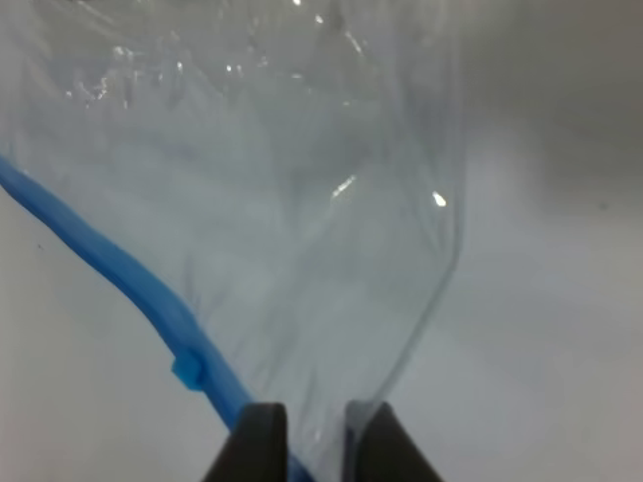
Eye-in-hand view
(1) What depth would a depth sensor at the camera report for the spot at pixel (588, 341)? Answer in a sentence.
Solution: Looking through the camera, the spot at pixel (588, 341) is about 14.2 centimetres away.
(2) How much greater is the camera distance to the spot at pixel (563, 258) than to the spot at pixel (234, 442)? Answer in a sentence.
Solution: The depth of the spot at pixel (563, 258) exceeds that of the spot at pixel (234, 442) by 4.1 centimetres.
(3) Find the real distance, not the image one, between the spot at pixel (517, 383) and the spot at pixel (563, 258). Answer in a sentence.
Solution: The segment joining the spot at pixel (517, 383) and the spot at pixel (563, 258) has a length of 2.8 centimetres.
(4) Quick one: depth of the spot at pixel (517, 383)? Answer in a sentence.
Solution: The distance from the camera to the spot at pixel (517, 383) is 15.5 centimetres.
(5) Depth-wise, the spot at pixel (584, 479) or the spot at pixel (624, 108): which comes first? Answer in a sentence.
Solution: Of the spot at pixel (584, 479) and the spot at pixel (624, 108), the camera is closer to the spot at pixel (624, 108).
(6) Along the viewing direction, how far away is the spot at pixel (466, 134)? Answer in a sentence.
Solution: The camera is separated from the spot at pixel (466, 134) by 15.1 centimetres.
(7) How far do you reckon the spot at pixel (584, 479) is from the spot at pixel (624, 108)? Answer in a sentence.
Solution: Measured in 3D, the distance from the spot at pixel (584, 479) to the spot at pixel (624, 108) is 6.7 centimetres.
